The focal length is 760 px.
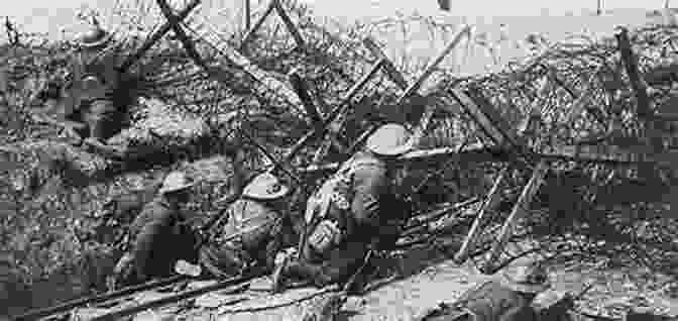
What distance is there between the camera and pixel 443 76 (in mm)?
7867

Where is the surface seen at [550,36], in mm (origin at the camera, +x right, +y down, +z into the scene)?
(3431, -2006, 12281)

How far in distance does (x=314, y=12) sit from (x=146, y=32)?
4432 millimetres

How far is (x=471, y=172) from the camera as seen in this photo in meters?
7.10

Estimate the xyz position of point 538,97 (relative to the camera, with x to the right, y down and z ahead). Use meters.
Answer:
(1.67, -0.53, 6.34)

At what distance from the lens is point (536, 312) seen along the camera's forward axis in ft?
16.4

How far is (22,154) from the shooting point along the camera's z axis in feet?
30.6

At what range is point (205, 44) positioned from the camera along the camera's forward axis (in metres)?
10.4

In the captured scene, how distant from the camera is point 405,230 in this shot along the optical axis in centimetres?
723

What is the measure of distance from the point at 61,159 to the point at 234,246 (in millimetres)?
3428

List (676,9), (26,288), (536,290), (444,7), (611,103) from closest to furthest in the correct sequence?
(536,290) < (611,103) < (26,288) < (676,9) < (444,7)

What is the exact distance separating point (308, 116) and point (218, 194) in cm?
143

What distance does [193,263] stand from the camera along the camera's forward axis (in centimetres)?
732

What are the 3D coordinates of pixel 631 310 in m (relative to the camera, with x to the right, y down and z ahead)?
(2.06, 1.06, 5.34)

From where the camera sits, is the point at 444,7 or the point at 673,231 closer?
the point at 673,231

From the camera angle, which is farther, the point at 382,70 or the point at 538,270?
the point at 382,70

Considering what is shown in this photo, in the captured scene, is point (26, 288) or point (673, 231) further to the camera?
point (26, 288)

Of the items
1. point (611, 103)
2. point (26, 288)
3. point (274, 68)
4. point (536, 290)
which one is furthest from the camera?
point (274, 68)

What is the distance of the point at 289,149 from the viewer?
783 cm

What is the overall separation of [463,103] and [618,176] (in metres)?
1.64

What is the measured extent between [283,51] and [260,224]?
3.90 metres

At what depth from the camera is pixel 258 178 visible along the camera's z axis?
732cm

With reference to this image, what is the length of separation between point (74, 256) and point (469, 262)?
4155 mm
